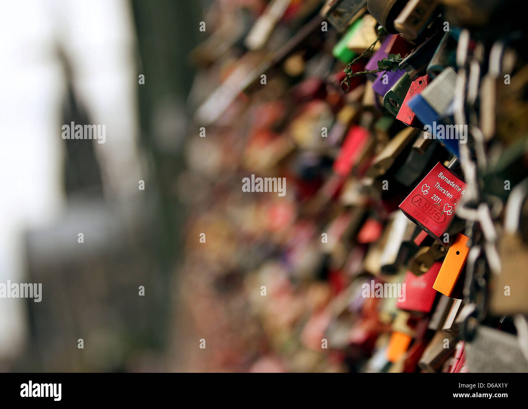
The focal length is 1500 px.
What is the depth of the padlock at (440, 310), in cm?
106.8
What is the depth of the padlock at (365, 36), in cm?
109.5
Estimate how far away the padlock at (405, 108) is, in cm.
101.0
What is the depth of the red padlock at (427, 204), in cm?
100.6
